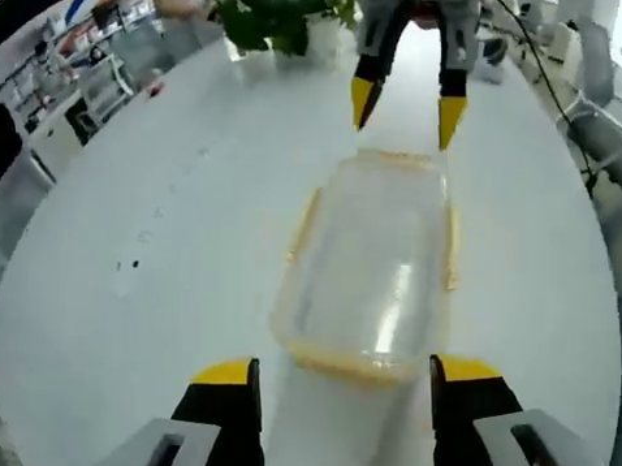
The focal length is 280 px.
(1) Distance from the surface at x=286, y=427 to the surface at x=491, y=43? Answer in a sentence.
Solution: The estimated distance from the surface at x=286, y=427 to the surface at x=491, y=43 is 833 mm.
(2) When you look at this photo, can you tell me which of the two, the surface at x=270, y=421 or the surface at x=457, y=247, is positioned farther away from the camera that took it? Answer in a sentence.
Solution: Seen from the camera, of the surface at x=270, y=421 and the surface at x=457, y=247 the further one is the surface at x=457, y=247.
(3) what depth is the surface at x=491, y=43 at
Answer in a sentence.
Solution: The depth of the surface at x=491, y=43 is 458 mm.
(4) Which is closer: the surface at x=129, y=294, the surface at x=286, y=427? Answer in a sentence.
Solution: Measured from the camera, the closer of the surface at x=129, y=294 and the surface at x=286, y=427 is the surface at x=286, y=427.
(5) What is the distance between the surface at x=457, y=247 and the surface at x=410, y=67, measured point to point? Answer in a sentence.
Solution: A string stretched from the surface at x=457, y=247 to the surface at x=410, y=67 would measure 480 mm.
